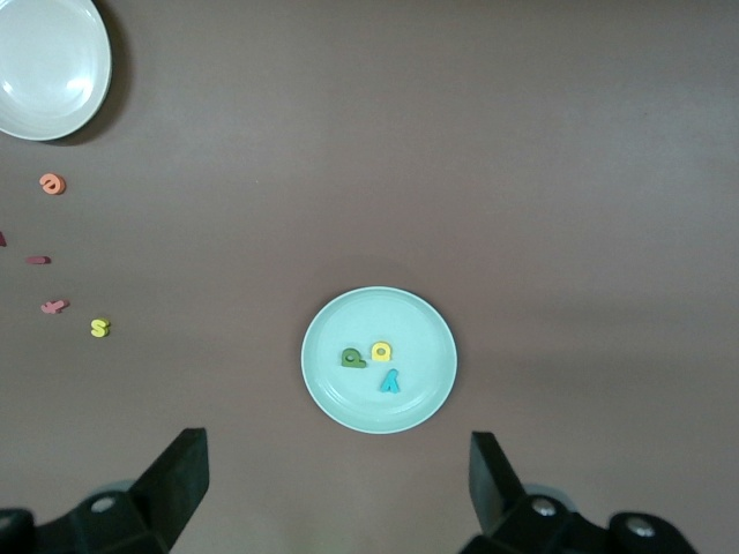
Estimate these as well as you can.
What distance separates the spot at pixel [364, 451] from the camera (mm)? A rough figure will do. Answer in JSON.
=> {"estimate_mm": 623}
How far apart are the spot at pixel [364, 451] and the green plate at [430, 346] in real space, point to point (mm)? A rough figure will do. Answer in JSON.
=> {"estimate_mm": 181}
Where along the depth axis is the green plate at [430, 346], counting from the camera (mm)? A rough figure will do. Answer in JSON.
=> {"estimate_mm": 583}
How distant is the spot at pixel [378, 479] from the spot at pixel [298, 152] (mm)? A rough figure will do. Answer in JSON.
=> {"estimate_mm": 458}
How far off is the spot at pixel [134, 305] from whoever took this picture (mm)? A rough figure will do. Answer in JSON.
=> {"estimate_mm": 601}
